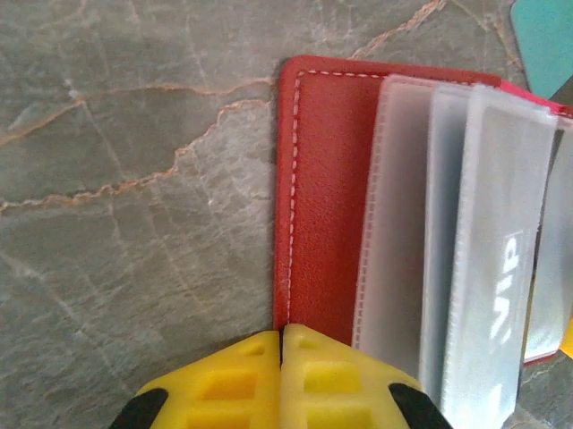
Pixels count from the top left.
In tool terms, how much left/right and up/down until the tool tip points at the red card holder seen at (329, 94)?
0.009m right and 0.062m up
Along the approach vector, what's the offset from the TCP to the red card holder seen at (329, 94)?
about 0.016m
